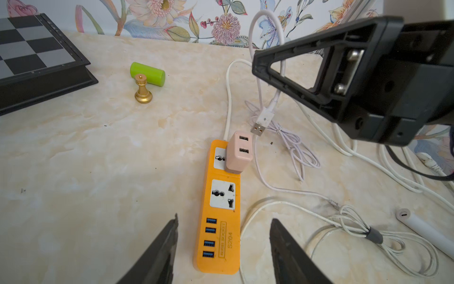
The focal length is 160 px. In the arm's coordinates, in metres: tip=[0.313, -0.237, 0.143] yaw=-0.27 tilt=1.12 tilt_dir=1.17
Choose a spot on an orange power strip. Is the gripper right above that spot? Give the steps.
Orange power strip: pixel (233, 245)
Going straight down, the gripper lands at: (200, 244)
Error right in the picture: about 0.037 m
Error up in the picture: about 0.000 m
Picture right, in the arm's axes = (cos(yaw), sin(yaw)) = (cos(-0.27), sin(-0.27)) = (0.964, -0.267)
Picture up, in the arm's axes = (-sin(yaw), cos(yaw)) = (0.267, 0.964)
Move = error right * picture right + error up * picture up = 0.037 * (0.964, -0.267) + 0.000 * (0.267, 0.964) = (0.036, -0.010) m
New position = tip + move = (0.313, -0.237) + (0.036, -0.010) = (0.349, -0.247) m
Length of the move = sqrt(0.036^2 + (-0.010)^2) = 0.037 m
Lined up (within 0.02 m)? 0.037 >= 0.02, so no
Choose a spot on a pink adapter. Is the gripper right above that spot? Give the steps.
Pink adapter: pixel (239, 153)
Going straight down, the gripper lands at: (200, 244)
Error right in the picture: about 0.034 m
Error up in the picture: about 0.087 m
Picture right, in the arm's axes = (cos(yaw), sin(yaw)) = (cos(-0.27), sin(-0.27)) = (0.964, -0.267)
Picture up, in the arm's axes = (-sin(yaw), cos(yaw)) = (0.267, 0.964)
Move = error right * picture right + error up * picture up = 0.034 * (0.964, -0.267) + 0.087 * (0.267, 0.964) = (0.056, 0.075) m
New position = tip + move = (0.313, -0.237) + (0.056, 0.075) = (0.369, -0.162) m
Length of the move = sqrt(0.056^2 + 0.075^2) = 0.094 m
Lined up (within 0.02 m)? 0.094 >= 0.02, so no
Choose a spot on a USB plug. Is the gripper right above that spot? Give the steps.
USB plug: pixel (259, 125)
Going straight down, the gripper lands at: (200, 244)
Error right in the picture: about 0.035 m
Error up in the picture: about 0.084 m
Picture right, in the arm's axes = (cos(yaw), sin(yaw)) = (cos(-0.27), sin(-0.27)) = (0.964, -0.267)
Picture up, in the arm's axes = (-sin(yaw), cos(yaw)) = (0.267, 0.964)
Move = error right * picture right + error up * picture up = 0.035 * (0.964, -0.267) + 0.084 * (0.267, 0.964) = (0.056, 0.072) m
New position = tip + move = (0.313, -0.237) + (0.056, 0.072) = (0.369, -0.165) m
Length of the move = sqrt(0.056^2 + 0.072^2) = 0.091 m
Lined up (within 0.02 m)? 0.091 >= 0.02, so no
